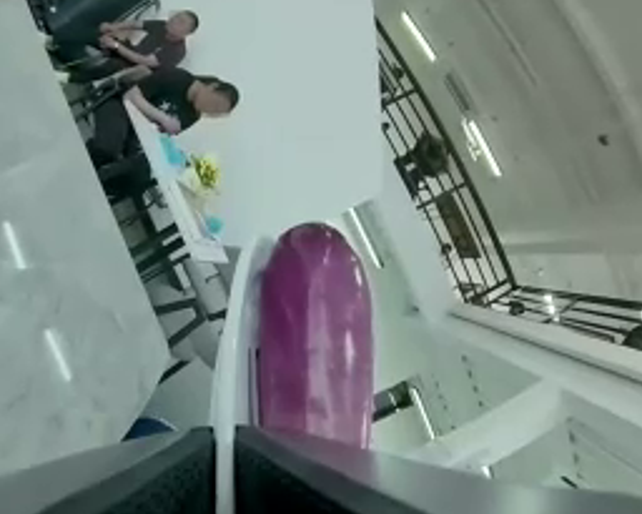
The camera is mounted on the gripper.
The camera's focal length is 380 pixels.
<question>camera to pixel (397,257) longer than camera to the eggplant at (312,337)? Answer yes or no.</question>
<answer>yes</answer>
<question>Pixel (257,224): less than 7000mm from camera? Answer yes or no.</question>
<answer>yes</answer>
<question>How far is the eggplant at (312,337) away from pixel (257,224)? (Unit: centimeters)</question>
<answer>~319.8cm</answer>
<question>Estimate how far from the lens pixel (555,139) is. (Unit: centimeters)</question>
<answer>Roughly 612.5cm from the viewpoint.</answer>
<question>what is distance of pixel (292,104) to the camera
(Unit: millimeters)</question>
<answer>I'd say 3237mm.</answer>
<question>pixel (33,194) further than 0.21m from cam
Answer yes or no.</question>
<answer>yes</answer>
